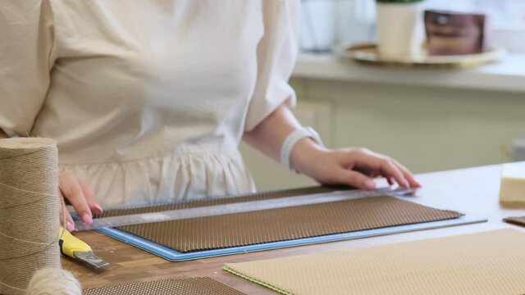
Along whichever side is longest, how long is the metal ruler, in feet? Answer in JSON.
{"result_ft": 1.3}
Give me a length estimate for the blue cutting mat at x=284, y=243. Give it in feet. Answer in JSON.
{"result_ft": 1.4}
If you measured from the camera, would the round serving tray or the white wristband be closer? Answer in JSON.
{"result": "white wristband"}
Longest side of the round serving tray — how long, in feet? Answer in JSON.
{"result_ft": 1.0}
